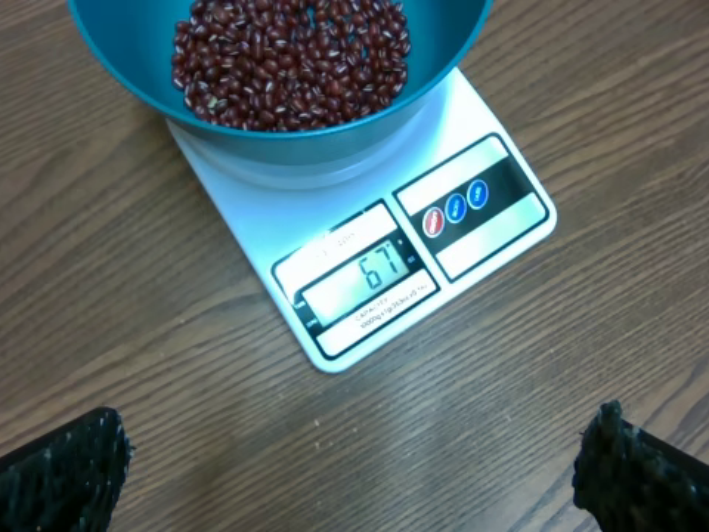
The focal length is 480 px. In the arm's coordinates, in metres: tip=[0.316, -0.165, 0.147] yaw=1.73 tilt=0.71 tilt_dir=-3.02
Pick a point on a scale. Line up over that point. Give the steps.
Scale: at (371, 231)
Going straight down, the gripper lands at: (350, 410)
Gap right in the picture ≈ 0.008 m
Gap up in the picture ≈ 0.088 m
Picture right, in the arm's axes = (cos(yaw), sin(yaw)) = (cos(1.73), sin(1.73)) = (-0.159, 0.987)
Picture up, in the arm's axes = (-sin(yaw), cos(yaw)) = (-0.987, -0.159)
Move = gap right × picture right + gap up × picture up = 0.008 × (-0.159, 0.987) + 0.088 × (-0.987, -0.159) = (-0.088, -0.006) m
Goal = tip + move = (0.316, -0.165) + (-0.088, -0.006) = (0.228, -0.171) m
Distance to move = √((-0.088)² + (-0.006)²) = 0.088 m
Lined up already (within 0.02 m)? 0.088 ≥ 0.02, so no
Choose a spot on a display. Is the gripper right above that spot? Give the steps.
Display: at (375, 271)
Going straight down, the gripper lands at: (350, 410)
Gap right in the picture ≈ 0.011 m
Gap up in the picture ≈ 0.068 m
Picture right, in the arm's axes = (cos(yaw), sin(yaw)) = (cos(1.73), sin(1.73)) = (-0.159, 0.987)
Picture up, in the arm's axes = (-sin(yaw), cos(yaw)) = (-0.987, -0.159)
Move = gap right × picture right + gap up × picture up = 0.011 × (-0.159, 0.987) + 0.068 × (-0.987, -0.159) = (-0.069, 0.000) m
Goal = tip + move = (0.316, -0.165) + (-0.069, 0.000) = (0.247, -0.165) m
Distance to move = √((-0.069)² + 0.000²) = 0.069 m
Lined up (within 0.02 m)? 0.069 ≥ 0.02, so no
